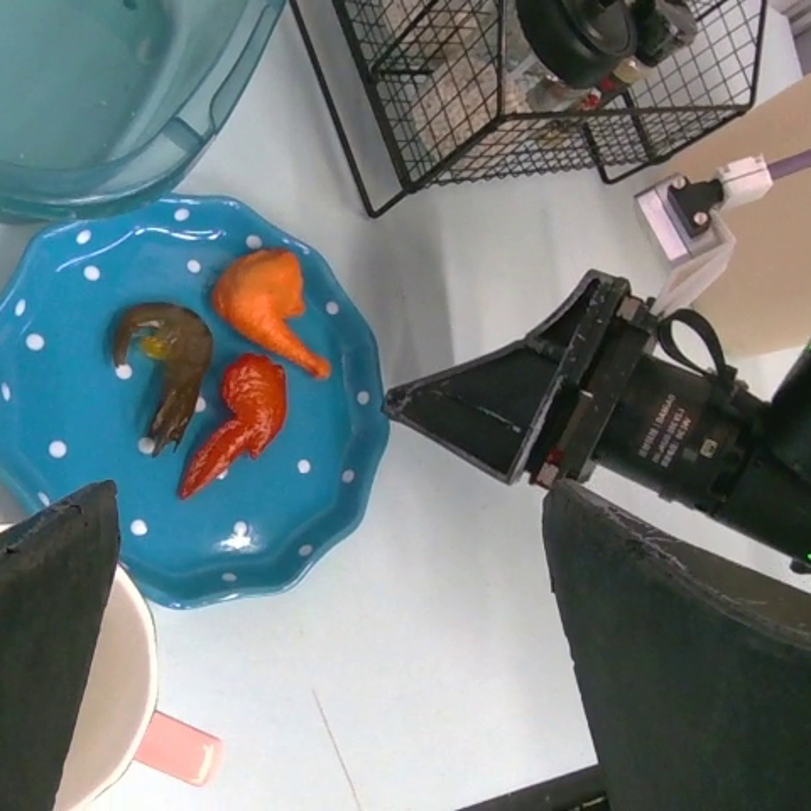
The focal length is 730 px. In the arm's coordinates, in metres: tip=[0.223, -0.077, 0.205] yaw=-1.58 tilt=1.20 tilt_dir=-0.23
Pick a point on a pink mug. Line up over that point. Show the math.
Pink mug: at (124, 734)
Spot straight below the gripper: (109, 559)
Error right in the picture ≈ -0.015 m (measured in the arm's xy plane; from this camera angle, the point appears right of the landing spot)
Error up in the picture ≈ -0.056 m
Picture right, in the arm's axes = (cos(yaw), sin(yaw)) = (cos(-1.58), sin(-1.58)) = (-0.009, -1.000)
Picture up, in the arm's axes = (-sin(yaw), cos(yaw)) = (1.000, -0.009)
Move = error right * picture right + error up * picture up = -0.015 * (-0.009, -1.000) + (-0.056) * (1.000, -0.009) = (-0.056, 0.016) m
New position = tip + move = (0.223, -0.077) + (-0.056, 0.016) = (0.167, -0.061) m
Distance to move = sqrt((-0.056)^2 + 0.016^2) = 0.058 m
Already lined up (within 0.02 m)? 0.058 >= 0.02, so no
